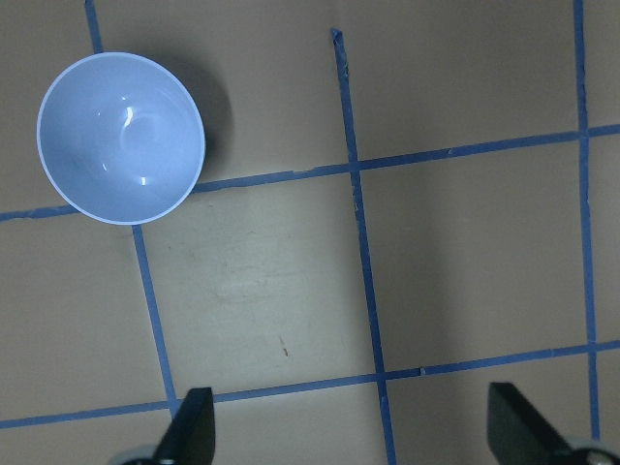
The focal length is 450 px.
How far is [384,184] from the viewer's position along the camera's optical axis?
0.472 meters

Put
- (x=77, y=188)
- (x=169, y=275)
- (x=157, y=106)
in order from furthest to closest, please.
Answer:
(x=169, y=275) > (x=157, y=106) > (x=77, y=188)

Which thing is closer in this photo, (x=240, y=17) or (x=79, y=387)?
(x=240, y=17)

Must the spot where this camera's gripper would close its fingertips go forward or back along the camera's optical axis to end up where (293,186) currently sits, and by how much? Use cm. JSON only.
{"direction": "forward", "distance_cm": 31.2}

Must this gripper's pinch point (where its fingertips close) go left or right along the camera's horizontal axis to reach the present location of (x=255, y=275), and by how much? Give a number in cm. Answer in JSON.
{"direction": "left", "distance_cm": 7.6}

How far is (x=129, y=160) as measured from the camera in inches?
18.04

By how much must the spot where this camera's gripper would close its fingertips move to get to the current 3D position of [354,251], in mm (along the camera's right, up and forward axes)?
(31, 37, 324)

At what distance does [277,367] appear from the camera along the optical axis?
0.506 metres

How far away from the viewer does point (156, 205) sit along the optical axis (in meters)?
0.429

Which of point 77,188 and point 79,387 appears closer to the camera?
point 77,188

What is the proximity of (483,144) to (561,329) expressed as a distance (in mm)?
226

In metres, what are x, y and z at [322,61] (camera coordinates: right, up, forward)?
(0.008, 0.172, 0.452)

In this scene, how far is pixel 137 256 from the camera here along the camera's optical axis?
484 millimetres

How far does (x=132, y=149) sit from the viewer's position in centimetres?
45.7

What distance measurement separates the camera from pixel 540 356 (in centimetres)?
50.5

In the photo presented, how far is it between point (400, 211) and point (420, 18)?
194 mm

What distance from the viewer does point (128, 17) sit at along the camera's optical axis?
1.457ft

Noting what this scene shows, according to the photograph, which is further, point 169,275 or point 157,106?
point 169,275

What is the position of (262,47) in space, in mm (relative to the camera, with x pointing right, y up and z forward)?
(-52, 184, 449)

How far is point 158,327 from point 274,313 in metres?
0.130

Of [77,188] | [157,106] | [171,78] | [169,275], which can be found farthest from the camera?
[169,275]

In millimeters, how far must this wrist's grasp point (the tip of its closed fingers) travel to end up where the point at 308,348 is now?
350

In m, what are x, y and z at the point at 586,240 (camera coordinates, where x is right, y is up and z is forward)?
(0.294, -0.010, 0.482)

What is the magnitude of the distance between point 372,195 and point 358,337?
15.9 cm

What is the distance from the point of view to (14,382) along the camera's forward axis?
0.506 m

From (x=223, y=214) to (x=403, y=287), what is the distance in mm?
210

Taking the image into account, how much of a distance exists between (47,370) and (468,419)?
1.584ft
